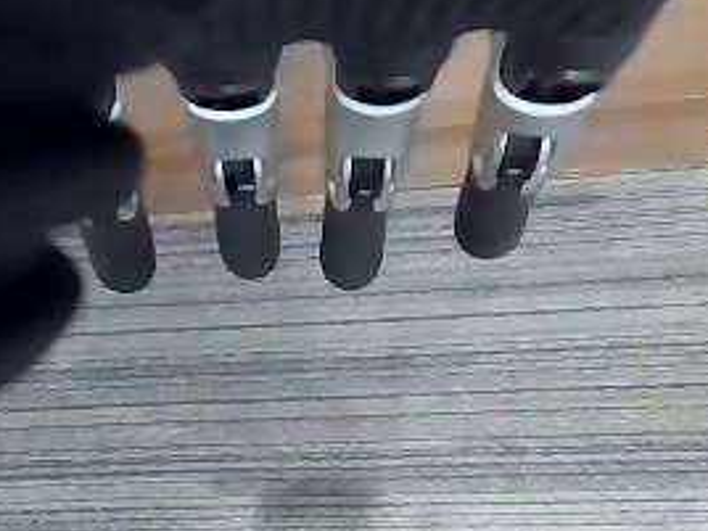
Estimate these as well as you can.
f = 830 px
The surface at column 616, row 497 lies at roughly 56.6 cm from the camera.
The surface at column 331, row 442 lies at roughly 57.0 cm from the camera.
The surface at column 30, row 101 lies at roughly 6.3 cm from the camera.
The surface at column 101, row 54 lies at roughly 6.5 cm from the camera.
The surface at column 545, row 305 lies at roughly 61.2 cm from the camera.
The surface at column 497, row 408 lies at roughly 58.4 cm from the camera.
